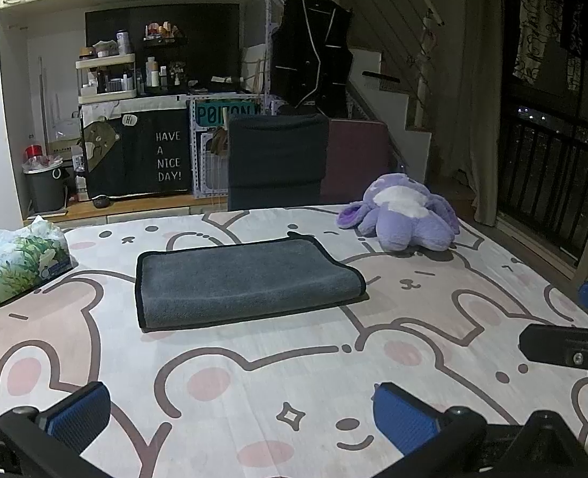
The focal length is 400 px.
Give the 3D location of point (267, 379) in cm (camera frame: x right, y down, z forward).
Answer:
(-2.6, 14.4, 39.5)

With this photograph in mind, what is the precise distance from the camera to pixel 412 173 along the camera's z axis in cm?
268.8

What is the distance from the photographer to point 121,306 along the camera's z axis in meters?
0.483

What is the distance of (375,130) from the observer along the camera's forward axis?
2206 mm

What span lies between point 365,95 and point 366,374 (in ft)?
7.175

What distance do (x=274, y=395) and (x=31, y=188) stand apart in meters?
2.195

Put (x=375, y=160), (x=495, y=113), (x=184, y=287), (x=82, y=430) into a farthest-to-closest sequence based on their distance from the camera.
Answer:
(x=495, y=113), (x=375, y=160), (x=184, y=287), (x=82, y=430)

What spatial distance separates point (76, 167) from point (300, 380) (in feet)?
7.254

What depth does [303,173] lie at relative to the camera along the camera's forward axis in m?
1.494

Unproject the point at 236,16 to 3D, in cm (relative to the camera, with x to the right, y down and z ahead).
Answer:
(-31.4, -143.0, 225.5)

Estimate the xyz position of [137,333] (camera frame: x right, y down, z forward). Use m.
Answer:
(-0.184, 0.110, 0.438)

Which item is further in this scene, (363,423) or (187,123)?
(187,123)

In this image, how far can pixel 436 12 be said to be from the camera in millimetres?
2227

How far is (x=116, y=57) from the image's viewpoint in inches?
72.85

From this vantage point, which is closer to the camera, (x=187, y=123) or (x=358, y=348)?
(x=358, y=348)

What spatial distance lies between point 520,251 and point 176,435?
9.617ft

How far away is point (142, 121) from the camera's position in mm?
2034

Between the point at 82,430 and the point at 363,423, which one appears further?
the point at 363,423

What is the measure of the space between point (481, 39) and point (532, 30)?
1049 mm

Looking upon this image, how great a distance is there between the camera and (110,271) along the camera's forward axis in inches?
22.12

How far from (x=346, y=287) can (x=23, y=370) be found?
415mm

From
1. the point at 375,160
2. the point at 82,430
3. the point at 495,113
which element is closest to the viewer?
the point at 82,430

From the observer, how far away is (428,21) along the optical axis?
2.247 m
